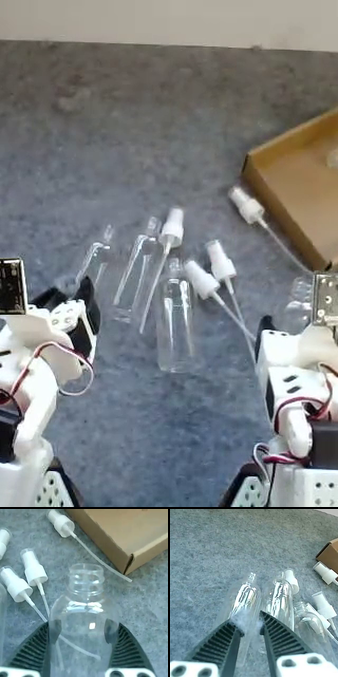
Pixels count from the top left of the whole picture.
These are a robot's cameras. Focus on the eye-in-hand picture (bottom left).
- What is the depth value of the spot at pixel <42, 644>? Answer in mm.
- 97 millimetres
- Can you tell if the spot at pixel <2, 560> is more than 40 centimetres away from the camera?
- no
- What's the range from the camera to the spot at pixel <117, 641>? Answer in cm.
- 10.5 centimetres
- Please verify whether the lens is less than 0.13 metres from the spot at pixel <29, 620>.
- no
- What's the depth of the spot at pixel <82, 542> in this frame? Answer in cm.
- 21.1 centimetres
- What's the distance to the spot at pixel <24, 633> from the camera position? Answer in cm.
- 16.9 centimetres
